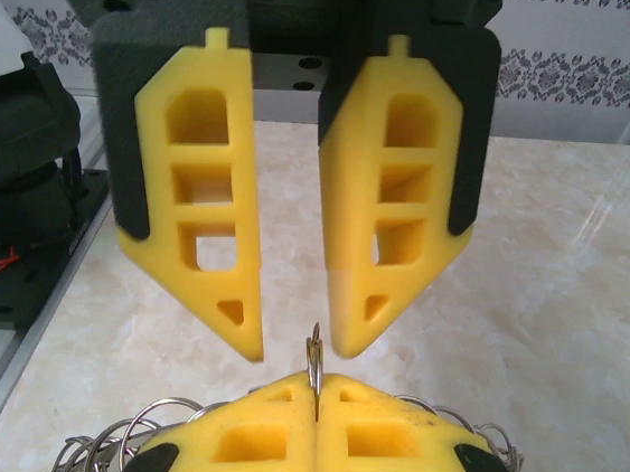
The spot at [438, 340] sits 0.339 metres from the camera.
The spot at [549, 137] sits 0.694 metres from the camera.
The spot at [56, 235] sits 0.366 metres from the camera.
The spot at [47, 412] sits 0.271 metres from the camera.
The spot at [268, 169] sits 0.504 metres from the camera.
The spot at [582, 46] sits 0.607 metres from the camera.
